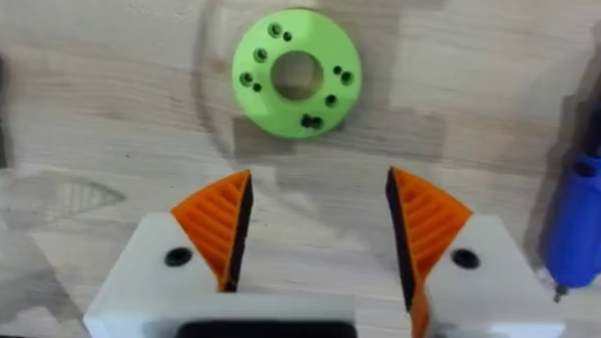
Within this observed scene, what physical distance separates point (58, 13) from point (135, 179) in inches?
5.05

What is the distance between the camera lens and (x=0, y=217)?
31.4 cm

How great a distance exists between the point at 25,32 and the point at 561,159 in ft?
1.36

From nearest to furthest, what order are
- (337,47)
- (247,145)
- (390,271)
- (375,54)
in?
1. (337,47)
2. (375,54)
3. (247,145)
4. (390,271)

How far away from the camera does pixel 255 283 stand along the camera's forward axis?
1.126 feet

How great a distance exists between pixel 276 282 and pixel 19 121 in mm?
246

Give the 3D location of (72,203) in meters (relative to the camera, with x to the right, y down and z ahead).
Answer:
(-0.190, 0.029, 0.308)

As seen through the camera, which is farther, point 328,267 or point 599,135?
point 328,267

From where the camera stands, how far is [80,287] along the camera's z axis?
13.60 inches

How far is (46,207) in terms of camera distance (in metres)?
0.31

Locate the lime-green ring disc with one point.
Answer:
(295, 74)

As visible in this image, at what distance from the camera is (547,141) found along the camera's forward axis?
286 millimetres

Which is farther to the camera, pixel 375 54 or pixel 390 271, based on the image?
pixel 390 271

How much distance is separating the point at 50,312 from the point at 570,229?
46.7 cm

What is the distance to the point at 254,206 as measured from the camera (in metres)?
0.31

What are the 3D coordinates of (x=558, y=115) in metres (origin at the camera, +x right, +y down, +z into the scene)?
(0.202, -0.042, 0.278)

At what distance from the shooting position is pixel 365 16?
0.821ft

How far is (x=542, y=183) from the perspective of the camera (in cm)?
30.1
